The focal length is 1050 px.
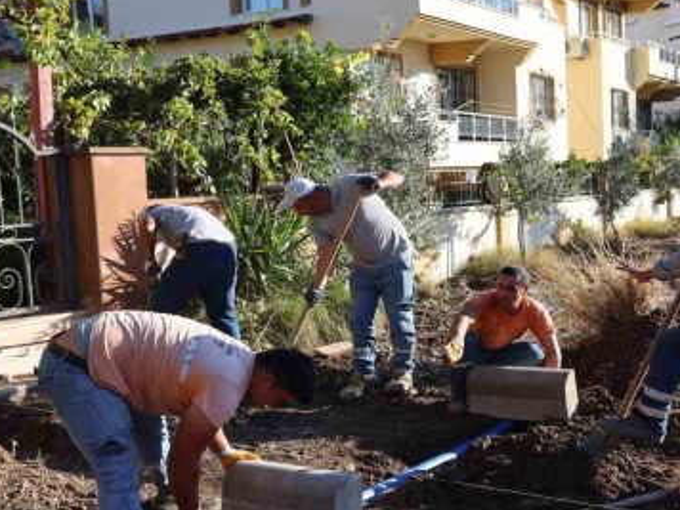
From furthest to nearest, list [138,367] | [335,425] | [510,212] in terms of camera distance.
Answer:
[510,212]
[335,425]
[138,367]

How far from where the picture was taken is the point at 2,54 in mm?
11383

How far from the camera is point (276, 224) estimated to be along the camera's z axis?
9879 millimetres

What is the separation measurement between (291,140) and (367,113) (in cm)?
155

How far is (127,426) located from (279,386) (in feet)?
2.26

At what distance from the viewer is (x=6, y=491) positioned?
5.39 meters

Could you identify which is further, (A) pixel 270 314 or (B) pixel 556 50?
(B) pixel 556 50

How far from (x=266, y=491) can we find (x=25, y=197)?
581cm

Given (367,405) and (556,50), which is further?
(556,50)

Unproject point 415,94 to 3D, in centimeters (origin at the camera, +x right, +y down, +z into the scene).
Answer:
(99, -209, 1364)

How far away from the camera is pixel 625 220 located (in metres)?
20.6

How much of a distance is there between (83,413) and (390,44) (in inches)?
584

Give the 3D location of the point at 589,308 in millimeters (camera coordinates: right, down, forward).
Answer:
(2065, 443, 8531)

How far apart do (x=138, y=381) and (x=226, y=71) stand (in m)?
7.07

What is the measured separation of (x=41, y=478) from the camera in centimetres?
561

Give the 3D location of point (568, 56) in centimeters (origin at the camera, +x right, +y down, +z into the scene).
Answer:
(620, -540, 2811)

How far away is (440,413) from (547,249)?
29.3 ft

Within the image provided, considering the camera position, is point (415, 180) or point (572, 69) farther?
point (572, 69)

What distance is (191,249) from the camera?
699 cm

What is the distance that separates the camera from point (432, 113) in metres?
13.3

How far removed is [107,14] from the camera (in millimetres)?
23874

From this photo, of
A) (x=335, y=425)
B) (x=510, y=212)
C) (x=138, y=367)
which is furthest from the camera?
(x=510, y=212)

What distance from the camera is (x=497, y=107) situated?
23.6m
